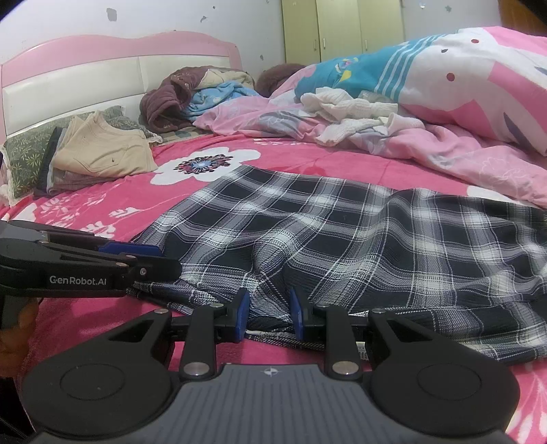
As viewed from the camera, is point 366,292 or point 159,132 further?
point 159,132

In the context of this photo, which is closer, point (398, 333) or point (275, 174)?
point (398, 333)

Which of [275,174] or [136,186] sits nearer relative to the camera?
[275,174]

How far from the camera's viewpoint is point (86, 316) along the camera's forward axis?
0.499 ft

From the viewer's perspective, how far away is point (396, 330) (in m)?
0.074

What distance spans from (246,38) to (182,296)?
1962mm

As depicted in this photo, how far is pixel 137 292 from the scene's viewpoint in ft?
0.560

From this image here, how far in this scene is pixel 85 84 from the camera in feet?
2.195

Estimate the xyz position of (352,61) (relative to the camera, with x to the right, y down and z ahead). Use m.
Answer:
(0.290, -0.621, 0.730)

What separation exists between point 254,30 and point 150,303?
2064 mm

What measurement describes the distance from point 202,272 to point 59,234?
12.0 centimetres

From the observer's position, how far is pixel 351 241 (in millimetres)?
214

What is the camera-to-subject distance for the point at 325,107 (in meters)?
0.590

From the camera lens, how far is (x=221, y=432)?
0.122ft

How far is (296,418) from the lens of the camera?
0.042 meters

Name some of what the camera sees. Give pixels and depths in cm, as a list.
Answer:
- rumpled pink duvet (462,150): 37.7 cm
- white crumpled cloth (356,109): 54.2 cm
- pink-and-white headboard (103,75): 72.1 cm

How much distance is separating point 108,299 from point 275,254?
139mm

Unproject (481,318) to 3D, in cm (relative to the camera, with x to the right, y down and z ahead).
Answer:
(13.0, 5.2, 11.1)
